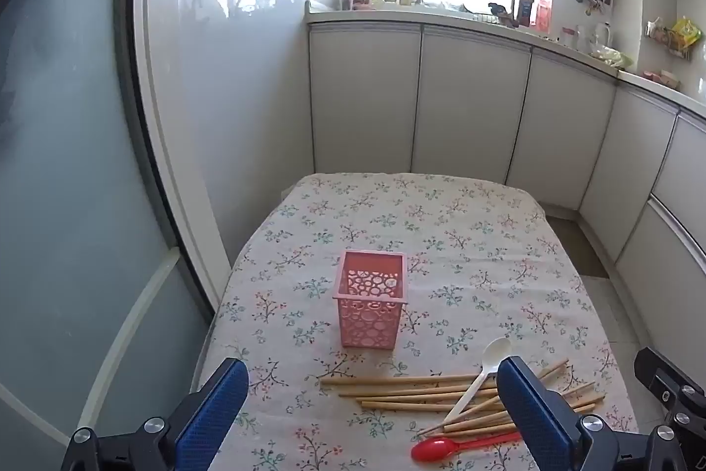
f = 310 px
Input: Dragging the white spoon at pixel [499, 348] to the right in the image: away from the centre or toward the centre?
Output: away from the centre
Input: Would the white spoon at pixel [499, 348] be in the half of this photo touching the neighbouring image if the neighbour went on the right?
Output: yes
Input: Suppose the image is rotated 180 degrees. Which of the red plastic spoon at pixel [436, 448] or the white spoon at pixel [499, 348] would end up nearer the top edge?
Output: the red plastic spoon
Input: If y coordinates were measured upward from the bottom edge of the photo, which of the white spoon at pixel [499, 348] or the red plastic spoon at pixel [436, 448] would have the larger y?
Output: the white spoon
